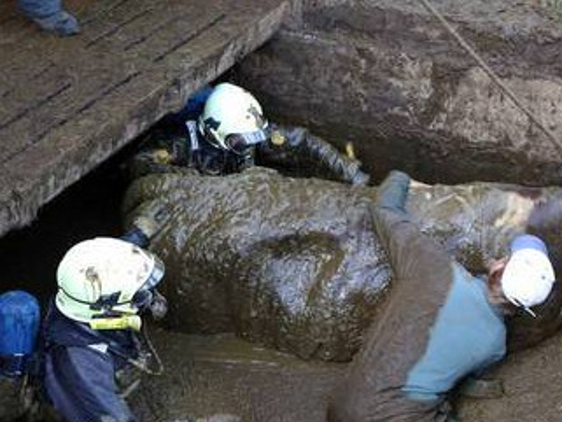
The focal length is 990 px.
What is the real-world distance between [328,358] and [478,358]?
81 centimetres

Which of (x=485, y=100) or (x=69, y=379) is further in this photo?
(x=485, y=100)

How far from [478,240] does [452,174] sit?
1.39m

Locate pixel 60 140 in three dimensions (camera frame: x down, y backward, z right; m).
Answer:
(-0.33, -4.69, -1.05)

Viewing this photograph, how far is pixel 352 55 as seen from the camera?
588 centimetres

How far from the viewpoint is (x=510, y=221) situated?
461 cm

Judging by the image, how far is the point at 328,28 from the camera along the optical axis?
5988mm

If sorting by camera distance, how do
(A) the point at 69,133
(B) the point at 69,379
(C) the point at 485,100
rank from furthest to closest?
1. (C) the point at 485,100
2. (A) the point at 69,133
3. (B) the point at 69,379

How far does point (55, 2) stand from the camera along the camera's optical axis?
5.63 m

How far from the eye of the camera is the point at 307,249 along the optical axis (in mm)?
4668

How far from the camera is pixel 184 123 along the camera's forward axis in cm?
568

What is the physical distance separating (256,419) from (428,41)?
246 cm

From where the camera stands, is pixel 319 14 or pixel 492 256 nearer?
pixel 492 256

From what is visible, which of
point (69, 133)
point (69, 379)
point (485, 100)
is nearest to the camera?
point (69, 379)

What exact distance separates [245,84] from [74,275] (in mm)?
2702

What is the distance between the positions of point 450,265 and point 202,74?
198 cm

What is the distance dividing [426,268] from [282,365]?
0.97 metres

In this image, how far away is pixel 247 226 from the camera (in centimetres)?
470

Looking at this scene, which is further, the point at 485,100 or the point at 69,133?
the point at 485,100

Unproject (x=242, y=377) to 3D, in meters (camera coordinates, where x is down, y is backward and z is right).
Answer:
(0.80, -4.73, -0.18)

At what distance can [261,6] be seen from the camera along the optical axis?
598 cm

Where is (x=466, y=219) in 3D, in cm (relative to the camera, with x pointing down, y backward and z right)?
(4, -462, 85)

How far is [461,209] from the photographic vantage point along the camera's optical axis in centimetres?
465
